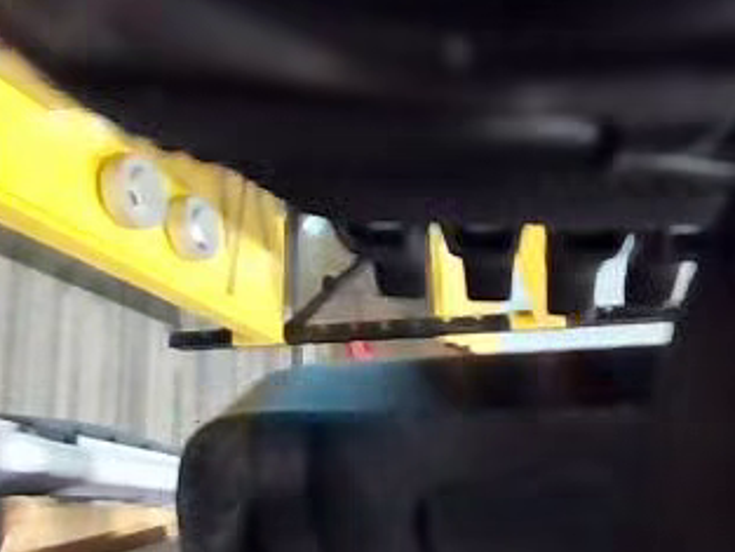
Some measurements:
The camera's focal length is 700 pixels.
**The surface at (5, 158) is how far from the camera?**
33.2 in.

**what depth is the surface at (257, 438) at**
6.2 in.

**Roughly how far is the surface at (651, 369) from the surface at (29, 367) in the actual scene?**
45.9 in.

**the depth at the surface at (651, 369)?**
4.5 in.

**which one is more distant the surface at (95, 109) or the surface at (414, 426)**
The surface at (414, 426).

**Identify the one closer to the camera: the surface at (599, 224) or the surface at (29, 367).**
The surface at (599, 224).

